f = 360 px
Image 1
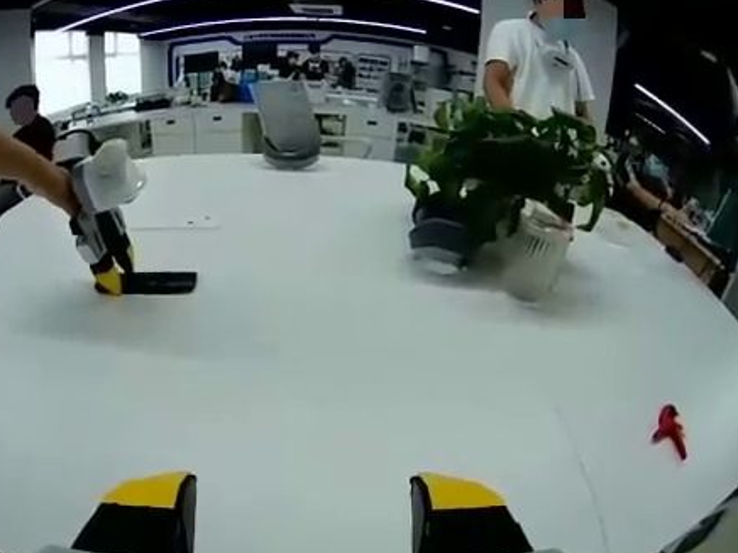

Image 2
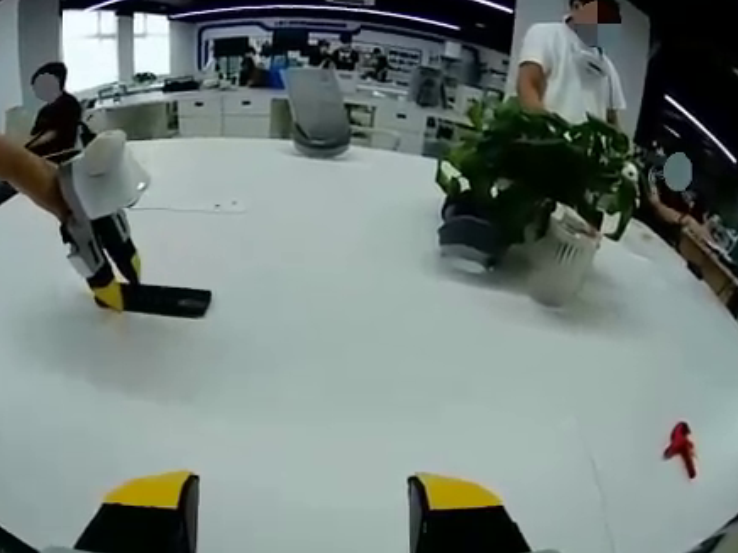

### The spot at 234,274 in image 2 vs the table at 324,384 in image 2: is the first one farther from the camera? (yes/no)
Yes.

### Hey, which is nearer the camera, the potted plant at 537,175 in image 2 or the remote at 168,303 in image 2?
The remote.

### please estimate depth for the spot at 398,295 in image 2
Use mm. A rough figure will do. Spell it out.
Four hundred fifty-four millimetres.

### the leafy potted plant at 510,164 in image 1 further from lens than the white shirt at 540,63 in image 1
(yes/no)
No.

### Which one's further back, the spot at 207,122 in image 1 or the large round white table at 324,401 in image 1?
The spot at 207,122 in image 1.

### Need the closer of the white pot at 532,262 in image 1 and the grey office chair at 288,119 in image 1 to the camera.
The white pot.

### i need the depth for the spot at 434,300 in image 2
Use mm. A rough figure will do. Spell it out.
Four hundred fifty-seven millimetres.

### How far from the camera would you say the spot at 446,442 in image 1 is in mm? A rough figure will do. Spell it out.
Two hundred eighty-nine millimetres.

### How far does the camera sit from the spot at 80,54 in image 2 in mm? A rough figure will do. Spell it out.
Two thousand nine hundred ninety-four millimetres.

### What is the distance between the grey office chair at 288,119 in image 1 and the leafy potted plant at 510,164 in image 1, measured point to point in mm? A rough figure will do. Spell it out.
One thousand three hundred ten millimetres.

